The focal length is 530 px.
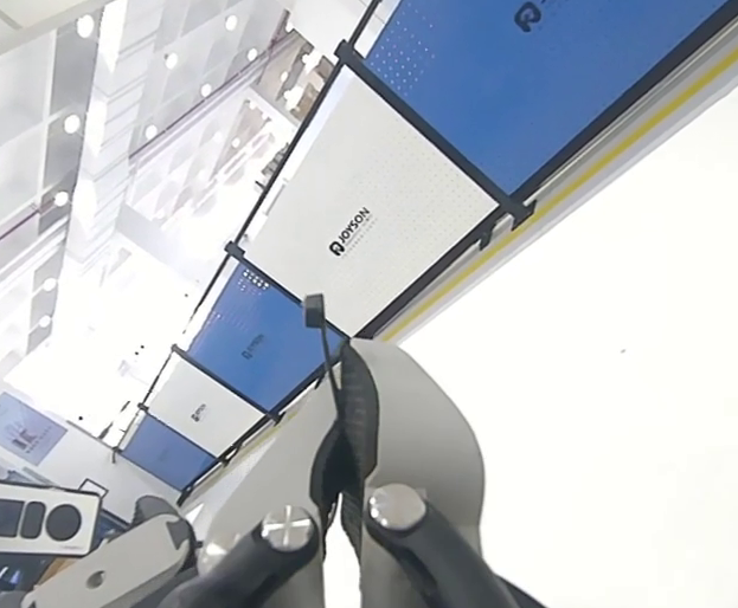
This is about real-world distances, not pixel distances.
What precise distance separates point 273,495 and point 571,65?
205.1 cm

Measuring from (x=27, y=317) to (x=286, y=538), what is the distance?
237.90 inches

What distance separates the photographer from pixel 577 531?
22.9cm

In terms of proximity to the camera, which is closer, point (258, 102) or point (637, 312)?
point (637, 312)

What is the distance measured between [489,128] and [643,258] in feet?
5.989

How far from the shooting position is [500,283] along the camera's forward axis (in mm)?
507

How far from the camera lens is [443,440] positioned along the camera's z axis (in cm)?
10.1

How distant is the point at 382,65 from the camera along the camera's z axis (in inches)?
80.73

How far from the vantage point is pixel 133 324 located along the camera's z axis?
17.049ft

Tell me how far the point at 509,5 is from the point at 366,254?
1087 millimetres

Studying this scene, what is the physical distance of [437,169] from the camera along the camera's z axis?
2.183 m

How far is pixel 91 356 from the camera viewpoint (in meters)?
4.937

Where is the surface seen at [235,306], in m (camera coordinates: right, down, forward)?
(-0.703, 0.046, 2.839)

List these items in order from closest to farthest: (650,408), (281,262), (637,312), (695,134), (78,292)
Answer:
(650,408) < (637,312) < (695,134) < (281,262) < (78,292)

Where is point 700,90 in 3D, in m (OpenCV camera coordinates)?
(0.989, -0.615, 1.650)

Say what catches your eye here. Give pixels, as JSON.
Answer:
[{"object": "tie", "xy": [318, 325]}]

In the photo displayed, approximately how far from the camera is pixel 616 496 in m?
0.224
